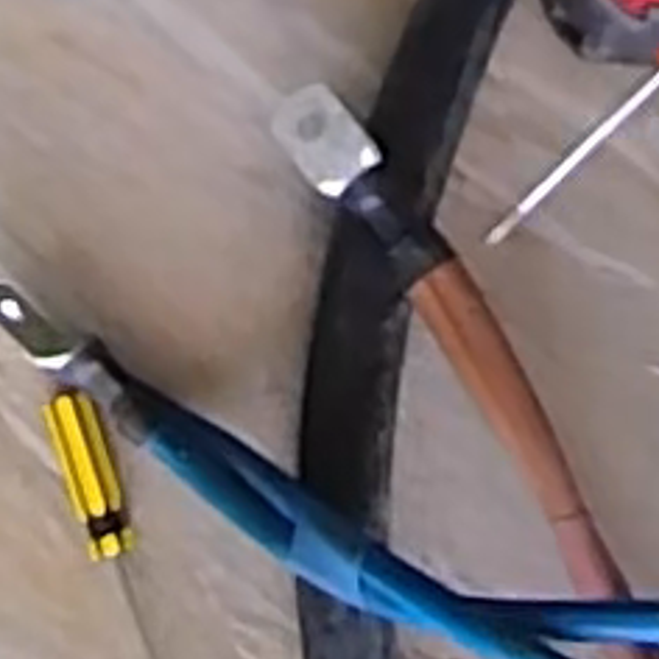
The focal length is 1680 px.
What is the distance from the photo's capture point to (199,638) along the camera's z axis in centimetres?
54.1

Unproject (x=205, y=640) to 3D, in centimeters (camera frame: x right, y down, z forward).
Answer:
(-4.0, 9.9, 54.2)

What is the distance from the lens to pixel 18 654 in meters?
0.536

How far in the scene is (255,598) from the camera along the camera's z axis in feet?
1.790

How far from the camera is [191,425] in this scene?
0.531 metres

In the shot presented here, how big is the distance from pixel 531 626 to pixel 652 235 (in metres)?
0.163

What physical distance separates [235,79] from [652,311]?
15.9 centimetres

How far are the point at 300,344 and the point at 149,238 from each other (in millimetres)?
62

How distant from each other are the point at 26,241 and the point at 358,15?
0.138 metres

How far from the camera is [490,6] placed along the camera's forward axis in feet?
1.811

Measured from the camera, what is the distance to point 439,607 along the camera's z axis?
47.2 centimetres

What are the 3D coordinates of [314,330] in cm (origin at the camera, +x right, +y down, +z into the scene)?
(-0.5, 0.0, 54.6)

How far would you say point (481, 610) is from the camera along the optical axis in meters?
0.471

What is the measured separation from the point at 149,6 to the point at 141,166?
57mm

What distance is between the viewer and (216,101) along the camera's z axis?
568mm

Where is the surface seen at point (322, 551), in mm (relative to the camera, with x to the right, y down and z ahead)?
(-2, 65, 499)

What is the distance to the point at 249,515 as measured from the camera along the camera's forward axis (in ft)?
1.693

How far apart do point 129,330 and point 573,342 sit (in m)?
0.147
